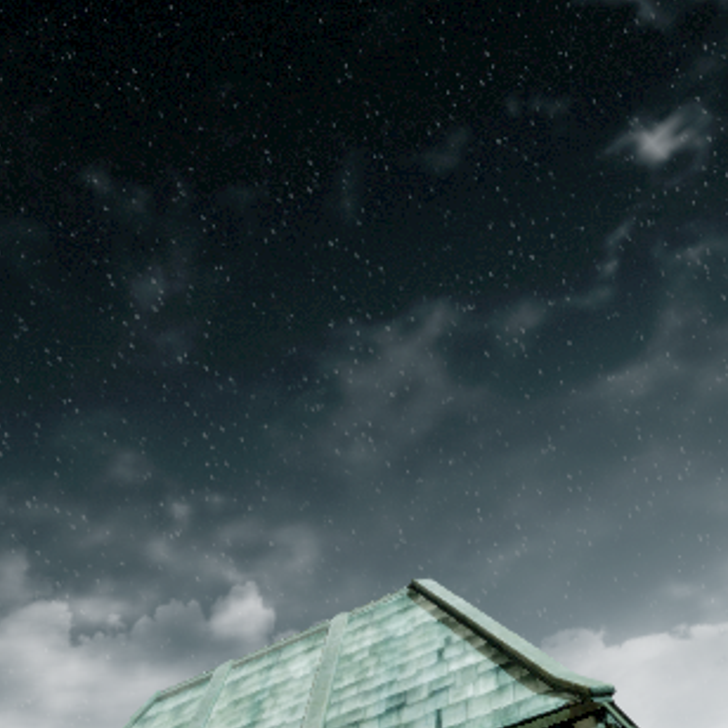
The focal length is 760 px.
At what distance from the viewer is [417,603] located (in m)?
22.5

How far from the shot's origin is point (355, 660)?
21.5 meters

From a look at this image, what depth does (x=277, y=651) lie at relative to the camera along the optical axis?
2433 centimetres

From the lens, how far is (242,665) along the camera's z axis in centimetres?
2470

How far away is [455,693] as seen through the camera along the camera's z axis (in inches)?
709

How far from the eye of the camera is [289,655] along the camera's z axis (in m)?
23.6

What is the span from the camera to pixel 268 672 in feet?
76.7

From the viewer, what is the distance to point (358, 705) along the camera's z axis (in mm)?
19497

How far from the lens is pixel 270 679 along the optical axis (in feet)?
75.1
